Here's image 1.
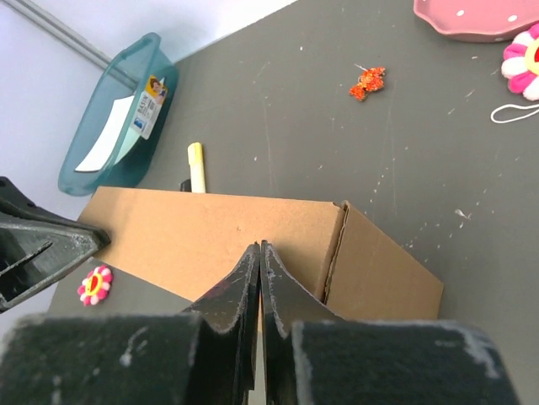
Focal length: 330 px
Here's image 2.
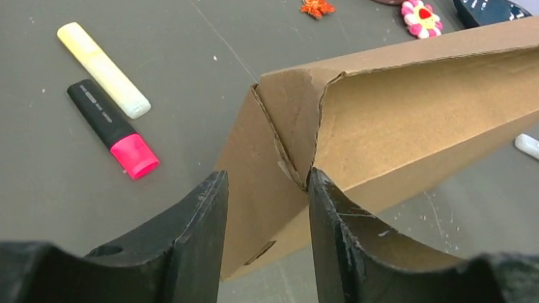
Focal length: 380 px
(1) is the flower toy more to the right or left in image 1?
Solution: left
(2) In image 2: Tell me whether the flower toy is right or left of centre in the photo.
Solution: right
